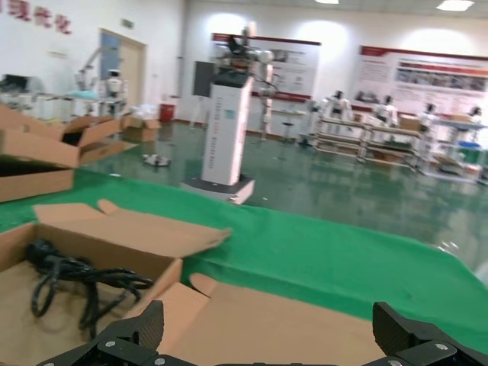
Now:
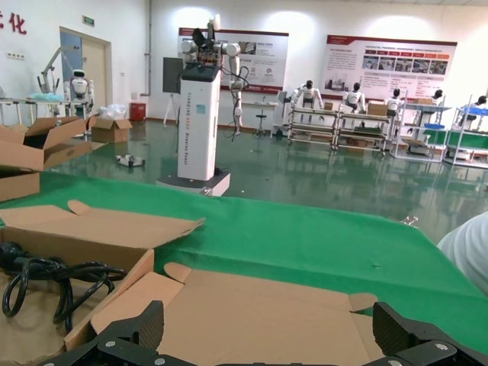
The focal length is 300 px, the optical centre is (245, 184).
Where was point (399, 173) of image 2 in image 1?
[428, 191]
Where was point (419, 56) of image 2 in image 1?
[456, 70]
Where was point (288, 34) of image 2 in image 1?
[321, 44]
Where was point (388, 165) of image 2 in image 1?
[417, 182]
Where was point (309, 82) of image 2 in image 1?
[339, 93]
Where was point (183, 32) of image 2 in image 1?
[216, 37]
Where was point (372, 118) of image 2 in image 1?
[402, 132]
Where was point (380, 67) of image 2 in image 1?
[414, 81]
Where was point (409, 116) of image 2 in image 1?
[443, 132]
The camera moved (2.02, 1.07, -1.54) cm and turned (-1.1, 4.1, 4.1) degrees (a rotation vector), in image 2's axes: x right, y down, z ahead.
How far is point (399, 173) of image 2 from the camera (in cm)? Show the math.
In image 1: (428, 191)
Lens distortion: small
Corrected for the turn = (428, 191) rotated by (1.1, -4.1, -4.1) degrees = (400, 173)
Parallax in x = 400 − 399 = 1 px, too small to triangulate
Estimated depth ≈ 478.8 cm
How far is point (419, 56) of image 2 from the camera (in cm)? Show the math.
In image 1: (456, 70)
Lens distortion: small
Corrected for the turn = (456, 70) rotated by (1.1, -4.1, -4.1) degrees = (418, 55)
Parallax in x = 418 − 419 = -1 px, too small to triangulate
Estimated depth ≈ 608.5 cm
